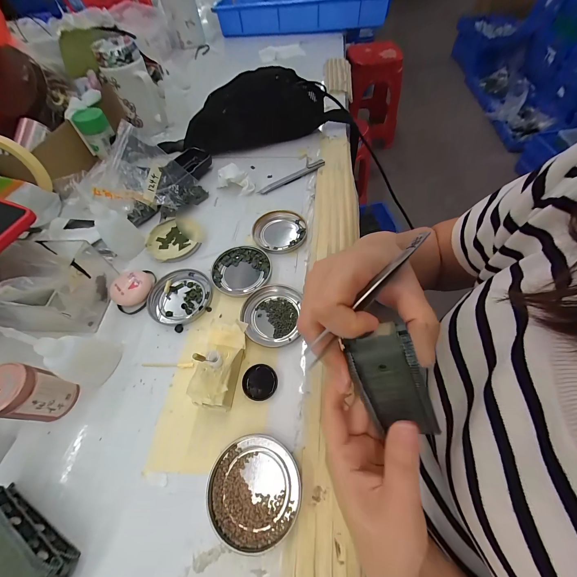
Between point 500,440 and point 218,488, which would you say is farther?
point 218,488

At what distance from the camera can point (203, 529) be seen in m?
0.213

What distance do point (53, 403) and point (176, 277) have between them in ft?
0.582

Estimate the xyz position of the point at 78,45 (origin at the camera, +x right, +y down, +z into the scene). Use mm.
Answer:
(-353, -408, 429)

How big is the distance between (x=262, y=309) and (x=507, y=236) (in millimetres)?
253

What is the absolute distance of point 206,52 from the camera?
31.04 inches

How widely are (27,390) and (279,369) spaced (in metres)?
0.229

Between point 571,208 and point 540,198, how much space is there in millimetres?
31

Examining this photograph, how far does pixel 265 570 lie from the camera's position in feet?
0.653

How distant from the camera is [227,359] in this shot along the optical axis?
9.97 inches

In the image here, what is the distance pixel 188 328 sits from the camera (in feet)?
1.010

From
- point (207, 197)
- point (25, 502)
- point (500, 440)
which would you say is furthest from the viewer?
point (207, 197)

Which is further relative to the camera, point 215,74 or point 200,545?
point 215,74

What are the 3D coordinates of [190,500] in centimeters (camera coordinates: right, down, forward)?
(-8.5, 18.6, 22.3)

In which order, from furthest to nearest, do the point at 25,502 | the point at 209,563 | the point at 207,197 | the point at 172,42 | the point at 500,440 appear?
the point at 172,42, the point at 207,197, the point at 25,502, the point at 209,563, the point at 500,440

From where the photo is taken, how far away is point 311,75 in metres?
0.898

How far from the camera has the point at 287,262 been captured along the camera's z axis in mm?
349

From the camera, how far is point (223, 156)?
0.495m

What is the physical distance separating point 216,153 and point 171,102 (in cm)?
18.2

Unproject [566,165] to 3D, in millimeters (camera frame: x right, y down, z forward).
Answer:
(213, -94, 195)

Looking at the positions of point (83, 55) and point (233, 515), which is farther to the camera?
point (83, 55)

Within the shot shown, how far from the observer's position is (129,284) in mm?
316

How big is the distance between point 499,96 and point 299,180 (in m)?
2.567
